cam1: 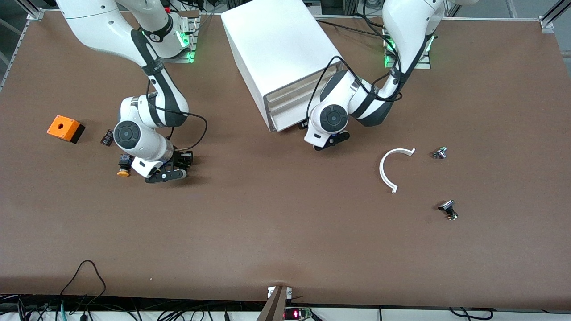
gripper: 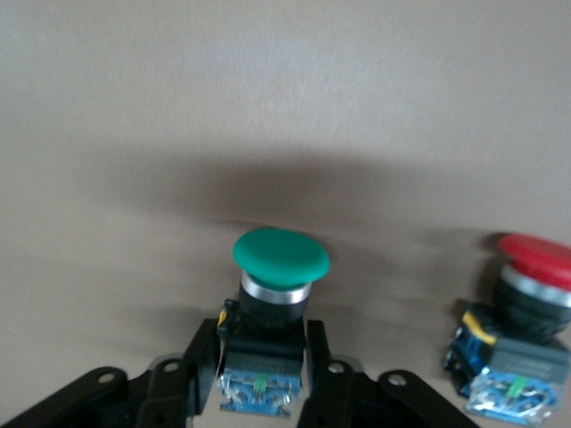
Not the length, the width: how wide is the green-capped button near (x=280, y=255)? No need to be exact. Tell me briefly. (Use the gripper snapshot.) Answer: 38 mm
